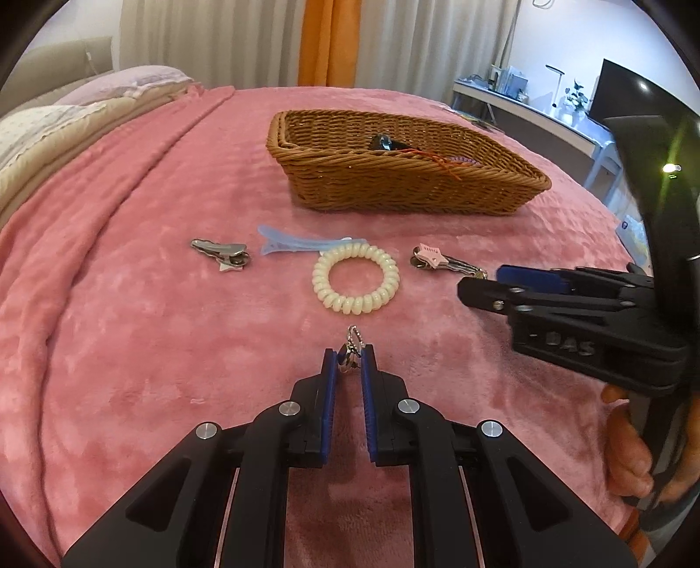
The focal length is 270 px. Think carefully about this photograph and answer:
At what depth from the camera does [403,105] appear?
81.2cm

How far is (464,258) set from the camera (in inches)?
7.80

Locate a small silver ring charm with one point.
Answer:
(352, 344)

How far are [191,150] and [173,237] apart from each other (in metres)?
0.243

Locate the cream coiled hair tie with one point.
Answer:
(355, 278)

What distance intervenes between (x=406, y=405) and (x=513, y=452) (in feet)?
0.116

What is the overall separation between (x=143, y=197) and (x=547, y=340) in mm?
357

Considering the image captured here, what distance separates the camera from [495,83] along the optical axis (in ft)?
5.046

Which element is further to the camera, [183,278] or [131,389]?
[183,278]

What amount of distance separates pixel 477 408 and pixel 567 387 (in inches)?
3.01

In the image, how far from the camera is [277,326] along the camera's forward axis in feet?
0.461

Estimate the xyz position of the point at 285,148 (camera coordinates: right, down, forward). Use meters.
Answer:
(-0.044, -0.097, 0.163)

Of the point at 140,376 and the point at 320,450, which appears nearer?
the point at 320,450

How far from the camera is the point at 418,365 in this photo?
13.2 cm

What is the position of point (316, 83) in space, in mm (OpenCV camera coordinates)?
(-241, -1470, 1496)

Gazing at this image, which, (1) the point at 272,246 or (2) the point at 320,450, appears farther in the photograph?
(1) the point at 272,246

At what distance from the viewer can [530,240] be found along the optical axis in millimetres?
237

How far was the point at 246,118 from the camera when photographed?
47.2 centimetres

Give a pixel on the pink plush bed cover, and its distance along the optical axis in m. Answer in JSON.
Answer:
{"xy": [131, 328], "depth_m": 0.121}

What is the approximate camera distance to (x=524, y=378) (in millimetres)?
128
